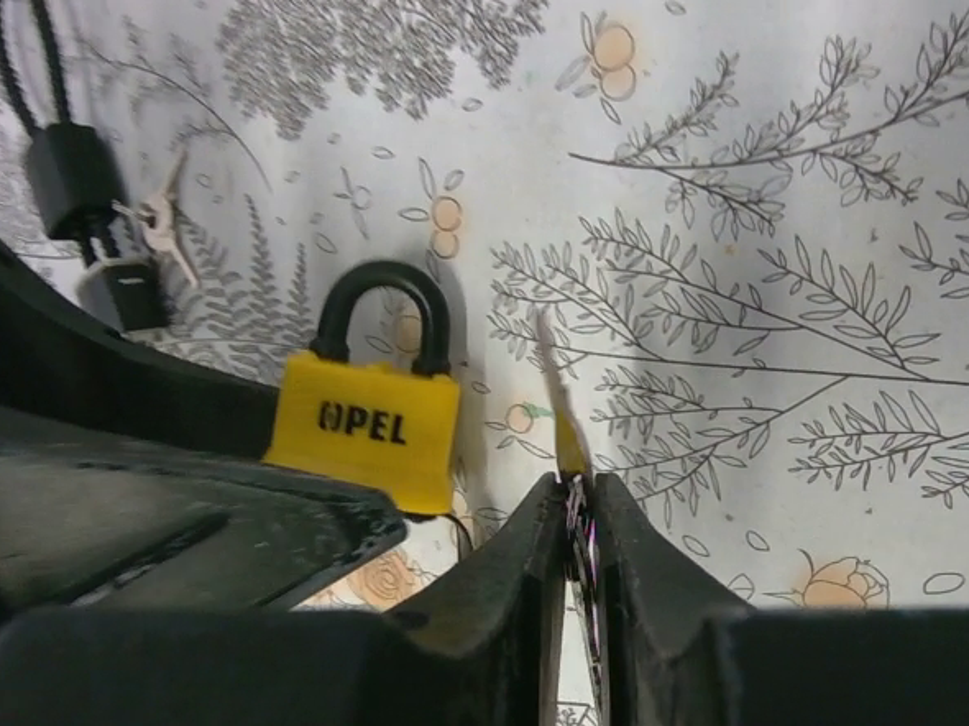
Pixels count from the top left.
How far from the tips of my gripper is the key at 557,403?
41 millimetres
